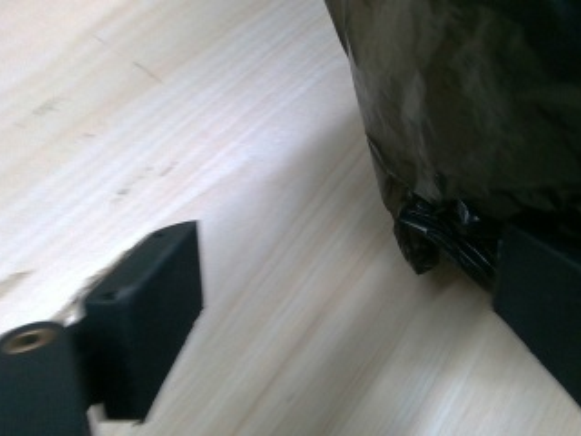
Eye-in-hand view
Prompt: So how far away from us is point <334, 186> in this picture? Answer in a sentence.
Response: Point <334, 186> lies at roughly 16.9 centimetres from the camera.

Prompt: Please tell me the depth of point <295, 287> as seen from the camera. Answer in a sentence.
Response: The depth at point <295, 287> is 15.1 centimetres.

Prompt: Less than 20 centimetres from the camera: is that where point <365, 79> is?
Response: yes

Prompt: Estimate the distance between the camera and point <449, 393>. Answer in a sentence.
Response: In this image, the depth of point <449, 393> is roughly 13.8 centimetres.

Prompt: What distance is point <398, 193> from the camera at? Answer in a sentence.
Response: Point <398, 193> has a depth from the camera of 12.9 centimetres.

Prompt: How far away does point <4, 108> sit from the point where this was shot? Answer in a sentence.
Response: The distance between the lens and point <4, 108> is 17.9 centimetres.

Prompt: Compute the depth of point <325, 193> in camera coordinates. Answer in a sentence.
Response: The camera is separated from point <325, 193> by 16.8 centimetres.

